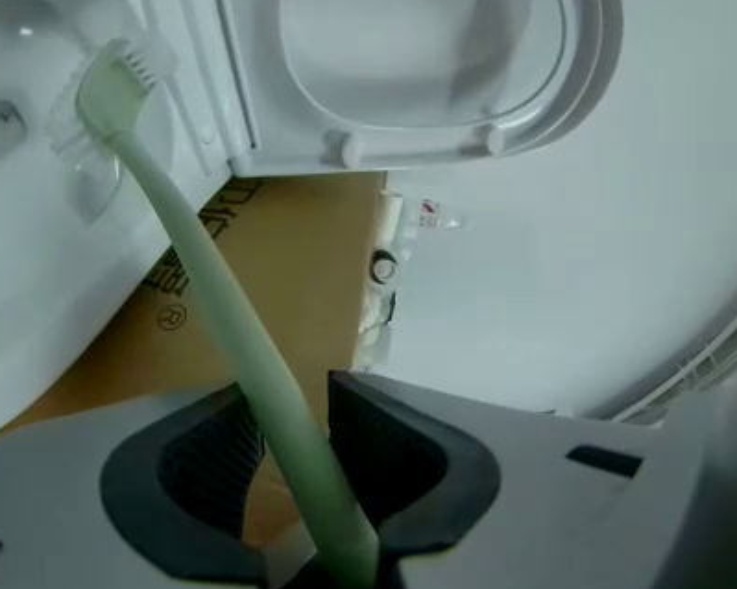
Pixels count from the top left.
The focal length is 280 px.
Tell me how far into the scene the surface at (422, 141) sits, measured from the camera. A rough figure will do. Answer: That's 35 centimetres.
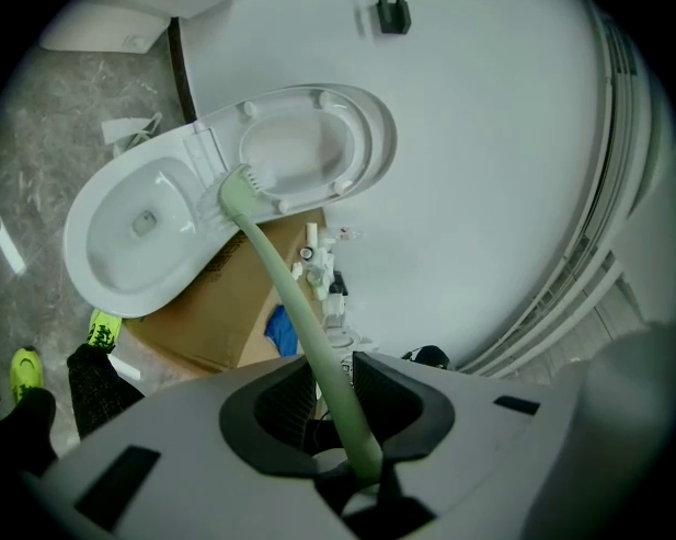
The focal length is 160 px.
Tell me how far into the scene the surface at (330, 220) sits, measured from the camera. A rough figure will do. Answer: That's 89 centimetres.
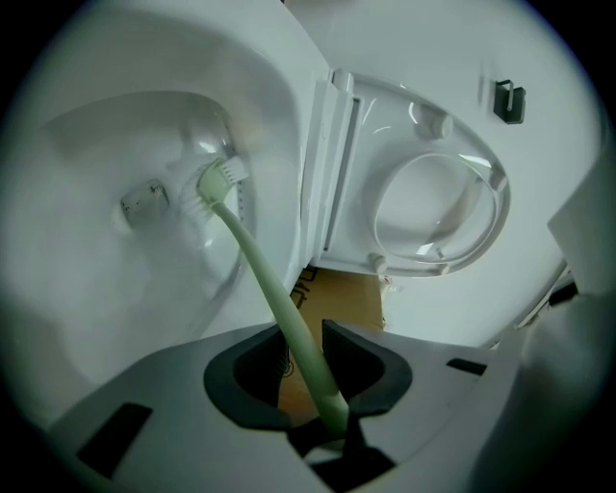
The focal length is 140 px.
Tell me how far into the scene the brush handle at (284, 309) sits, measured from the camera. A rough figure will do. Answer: That's 10 centimetres.
